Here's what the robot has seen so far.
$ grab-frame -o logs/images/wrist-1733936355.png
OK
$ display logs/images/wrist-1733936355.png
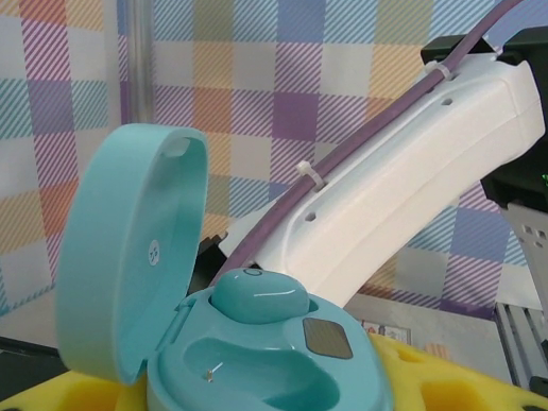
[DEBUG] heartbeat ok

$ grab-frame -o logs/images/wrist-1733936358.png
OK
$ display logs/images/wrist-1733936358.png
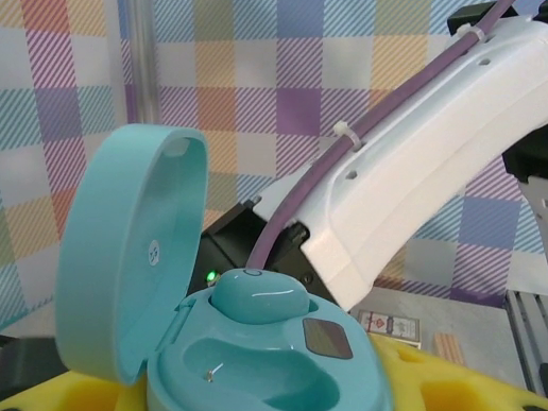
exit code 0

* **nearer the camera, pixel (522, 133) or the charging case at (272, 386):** charging case at (272, 386)
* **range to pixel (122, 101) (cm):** 85.1
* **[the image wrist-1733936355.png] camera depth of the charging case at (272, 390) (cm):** 6.8
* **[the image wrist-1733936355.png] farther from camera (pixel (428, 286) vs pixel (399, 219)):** pixel (428, 286)
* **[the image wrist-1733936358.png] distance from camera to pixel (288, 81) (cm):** 78.8
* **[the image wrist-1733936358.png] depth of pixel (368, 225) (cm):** 18.7
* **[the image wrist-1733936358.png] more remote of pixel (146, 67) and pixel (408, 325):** pixel (146, 67)
